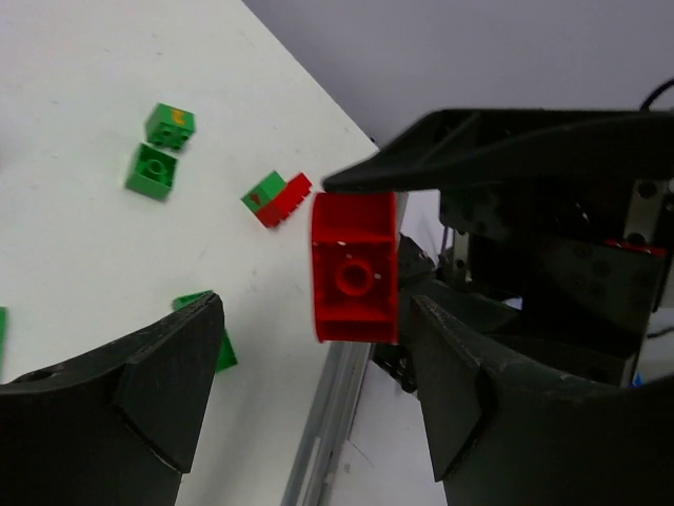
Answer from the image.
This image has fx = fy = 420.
**Question:** Which side of the red lego at pixel 354,231 is the midpoint between the red lego at pixel 354,231 and the small green lego at pixel 170,125, right or left?
**Answer:** left

**Question:** Moving a pointer rightward across the image, is the red lego at pixel 354,231 reached after the small green lego at pixel 170,125?
**Answer:** yes

